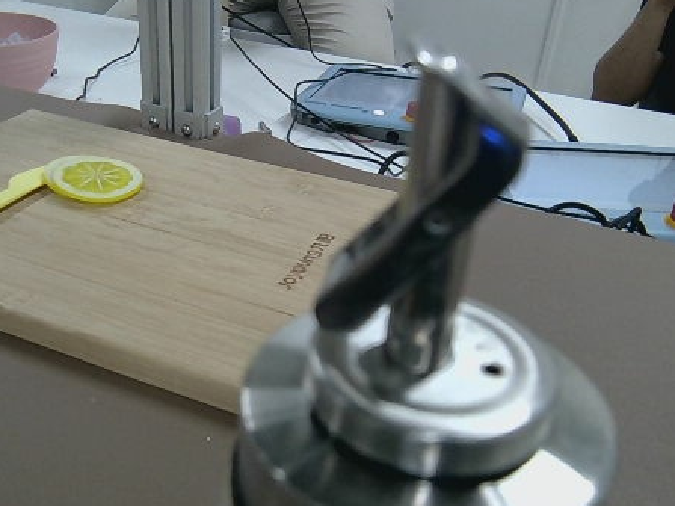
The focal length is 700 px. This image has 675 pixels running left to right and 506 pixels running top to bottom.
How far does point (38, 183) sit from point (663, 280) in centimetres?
41.2

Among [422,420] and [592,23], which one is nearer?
[422,420]

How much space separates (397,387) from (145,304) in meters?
0.29

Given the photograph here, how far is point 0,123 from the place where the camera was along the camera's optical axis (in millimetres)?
553

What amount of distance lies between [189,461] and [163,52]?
381 millimetres

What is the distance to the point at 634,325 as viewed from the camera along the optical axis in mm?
414

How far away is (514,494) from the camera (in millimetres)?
85

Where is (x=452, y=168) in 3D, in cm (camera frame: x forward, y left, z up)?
(7.8, -1.2, 0.9)

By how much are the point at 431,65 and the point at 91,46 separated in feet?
4.16

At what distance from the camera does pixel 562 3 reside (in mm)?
2217

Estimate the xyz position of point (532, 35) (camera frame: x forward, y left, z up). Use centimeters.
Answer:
(228.6, -61.3, 68.7)

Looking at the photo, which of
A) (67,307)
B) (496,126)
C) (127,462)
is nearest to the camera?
(496,126)

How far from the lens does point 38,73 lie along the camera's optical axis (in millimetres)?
899

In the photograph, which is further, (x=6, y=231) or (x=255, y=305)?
(x=6, y=231)

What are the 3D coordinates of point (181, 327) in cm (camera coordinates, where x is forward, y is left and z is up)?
(34.5, 7.8, -3.7)

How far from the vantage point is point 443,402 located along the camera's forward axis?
88 millimetres

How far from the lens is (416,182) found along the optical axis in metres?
0.08

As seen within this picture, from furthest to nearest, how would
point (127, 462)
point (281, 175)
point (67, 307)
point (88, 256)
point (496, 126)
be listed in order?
1. point (281, 175)
2. point (88, 256)
3. point (67, 307)
4. point (127, 462)
5. point (496, 126)

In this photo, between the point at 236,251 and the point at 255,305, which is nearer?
the point at 255,305

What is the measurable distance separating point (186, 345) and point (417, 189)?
27.0cm

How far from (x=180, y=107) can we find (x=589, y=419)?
534 mm

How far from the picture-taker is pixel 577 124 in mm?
1026

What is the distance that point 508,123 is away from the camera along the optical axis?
0.07m
